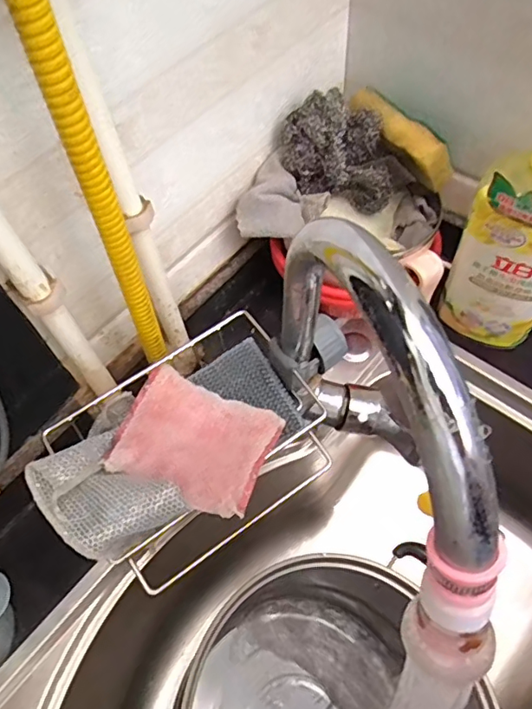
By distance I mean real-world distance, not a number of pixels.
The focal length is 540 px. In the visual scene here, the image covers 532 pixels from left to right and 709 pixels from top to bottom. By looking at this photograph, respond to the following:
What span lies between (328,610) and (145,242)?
43.6cm

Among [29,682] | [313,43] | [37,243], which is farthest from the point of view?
[313,43]

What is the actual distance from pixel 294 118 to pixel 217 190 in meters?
0.10

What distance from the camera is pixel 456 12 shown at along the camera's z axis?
1.467 feet

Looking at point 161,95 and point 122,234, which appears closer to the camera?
point 122,234

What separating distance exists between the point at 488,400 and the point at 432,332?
394 millimetres

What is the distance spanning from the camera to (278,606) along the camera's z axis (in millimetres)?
587

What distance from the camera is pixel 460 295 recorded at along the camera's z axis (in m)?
0.54

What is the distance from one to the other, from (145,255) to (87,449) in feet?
0.54

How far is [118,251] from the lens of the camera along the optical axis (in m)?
0.35

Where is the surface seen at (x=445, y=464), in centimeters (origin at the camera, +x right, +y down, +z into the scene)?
(6.3, 3.9, 19.0)

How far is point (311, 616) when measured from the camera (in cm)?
58.7

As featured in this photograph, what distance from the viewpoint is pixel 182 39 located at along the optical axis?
0.39 meters

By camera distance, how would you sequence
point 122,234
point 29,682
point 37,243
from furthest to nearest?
1. point 29,682
2. point 37,243
3. point 122,234

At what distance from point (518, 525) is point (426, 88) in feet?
1.58

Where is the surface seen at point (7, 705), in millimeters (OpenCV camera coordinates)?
(-210, 284, 437)

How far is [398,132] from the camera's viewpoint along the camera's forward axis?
49.9 cm

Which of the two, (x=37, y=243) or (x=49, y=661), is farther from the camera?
(x=49, y=661)

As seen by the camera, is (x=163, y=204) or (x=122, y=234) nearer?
(x=122, y=234)

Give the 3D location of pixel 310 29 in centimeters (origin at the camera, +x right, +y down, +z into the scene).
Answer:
(4.0, -29.0, 48.1)

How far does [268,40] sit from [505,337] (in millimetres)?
360

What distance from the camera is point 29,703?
0.44 meters

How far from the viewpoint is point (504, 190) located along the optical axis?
41.6 centimetres
